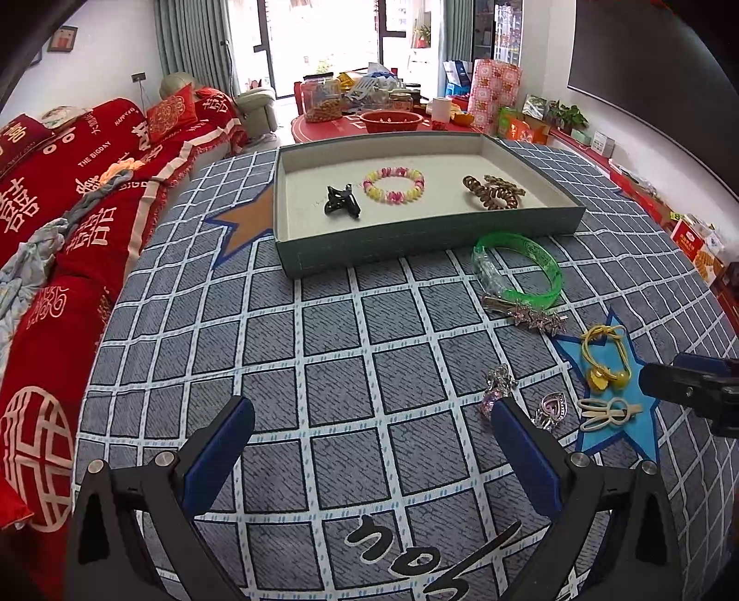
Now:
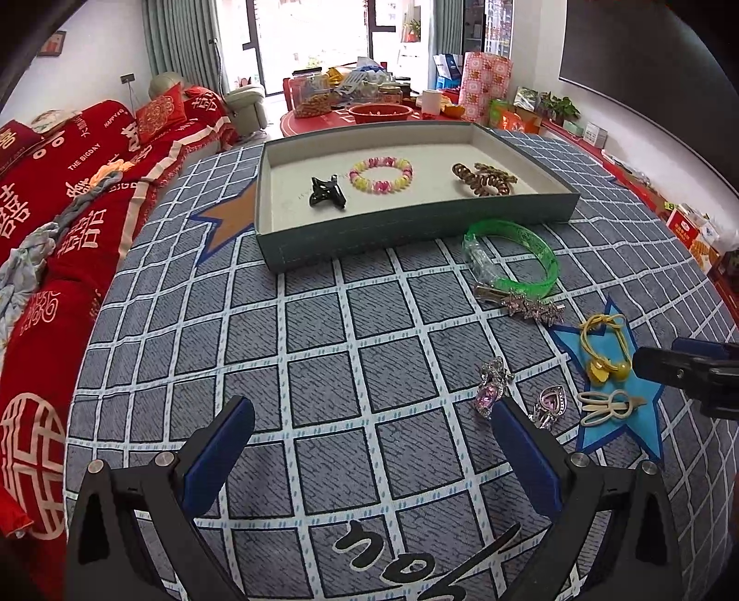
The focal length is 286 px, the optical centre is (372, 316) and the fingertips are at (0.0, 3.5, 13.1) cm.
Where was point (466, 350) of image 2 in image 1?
[473, 357]
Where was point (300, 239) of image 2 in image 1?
[318, 247]
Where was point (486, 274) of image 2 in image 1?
[494, 285]
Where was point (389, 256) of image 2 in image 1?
[402, 266]
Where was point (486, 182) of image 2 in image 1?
[495, 195]
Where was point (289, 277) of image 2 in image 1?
[306, 283]
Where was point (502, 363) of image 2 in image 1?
[507, 369]
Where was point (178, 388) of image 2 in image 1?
[196, 387]
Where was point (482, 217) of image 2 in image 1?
[491, 230]
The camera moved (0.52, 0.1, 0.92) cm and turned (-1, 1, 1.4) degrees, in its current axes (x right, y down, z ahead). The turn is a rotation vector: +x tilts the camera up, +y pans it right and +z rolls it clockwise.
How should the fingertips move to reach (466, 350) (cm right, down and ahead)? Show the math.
In image 1: (473, 357)
Lens distortion: small
With the camera's turn undone = (473, 357) rotated by (1, -1, -1.4) degrees = (468, 349)
Parallax in x = 468 - 466 = 2 px, too small to triangulate
Depth by eye: about 15.1 cm
Right of the camera: about 5.1 cm
Down from the camera: about 1.9 cm
From the fingertips = (right, down, depth) - fingertips = (5.1, 1.9, 15.1) - (0.0, 3.5, 13.1) = (5.1, -1.6, 2.0) cm
Between the fingers? no
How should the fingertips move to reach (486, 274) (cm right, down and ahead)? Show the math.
In image 1: (494, 285)
Lens distortion: small
With the camera's turn undone = (494, 285) rotated by (1, -1, -1.4) degrees = (488, 277)
Parallax in y = 277 - 274 = 3 px, too small to triangulate
Depth by eye: about 17.2 cm
Right of the camera: about 7.3 cm
Down from the camera: about -2.7 cm
From the fingertips = (right, down, depth) - fingertips = (7.3, -2.7, 17.2) - (0.0, 3.5, 13.1) = (7.3, -6.2, 4.1) cm
Between the fingers? no
